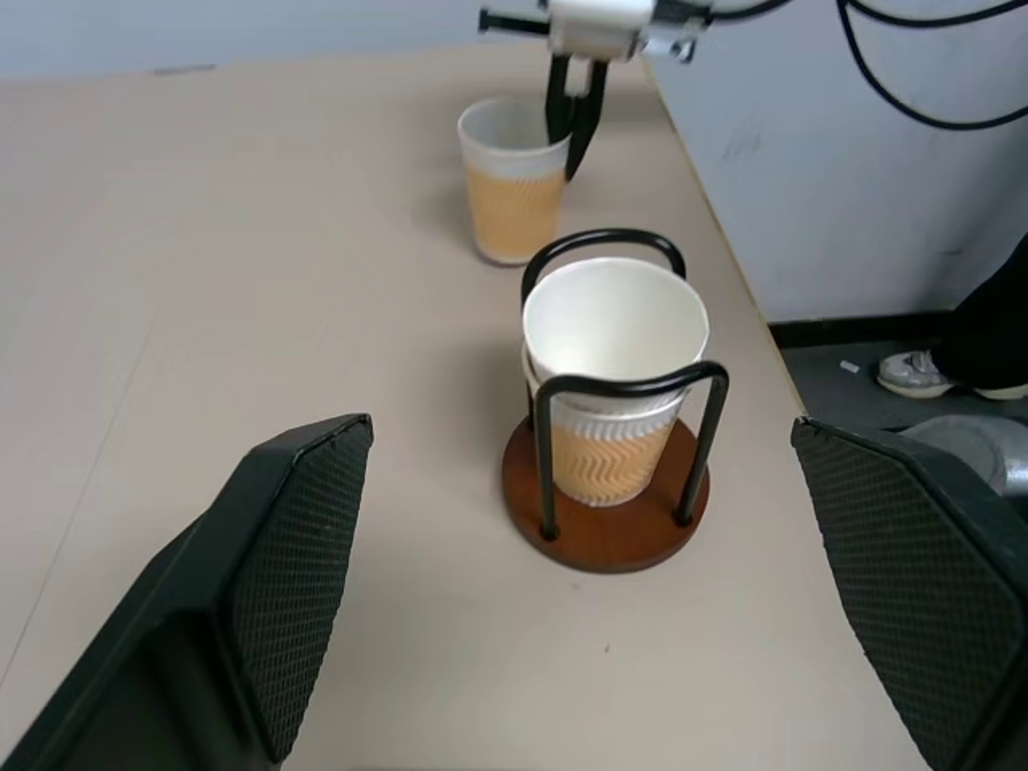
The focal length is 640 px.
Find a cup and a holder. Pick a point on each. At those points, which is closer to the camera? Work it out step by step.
Cup: pixel (511, 159), depth ~ 37.2 cm
Holder: pixel (630, 537), depth ~ 29.8 cm
Compare the depths: 29.8 < 37.2
Answer: holder
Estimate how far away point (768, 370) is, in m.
0.36
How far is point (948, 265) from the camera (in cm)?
105.7
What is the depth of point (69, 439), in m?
0.37
